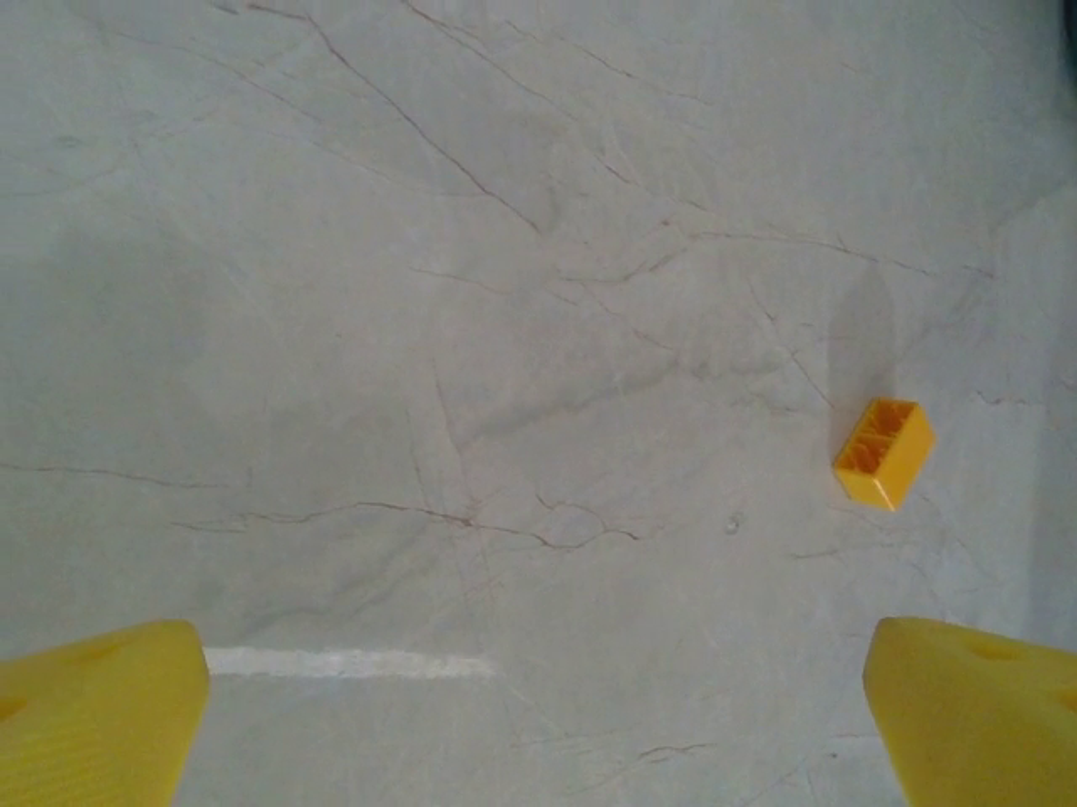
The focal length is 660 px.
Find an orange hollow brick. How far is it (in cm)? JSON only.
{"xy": [880, 461], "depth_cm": 20.8}
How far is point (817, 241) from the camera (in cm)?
19.9
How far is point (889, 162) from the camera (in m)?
0.213
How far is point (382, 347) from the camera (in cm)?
13.2
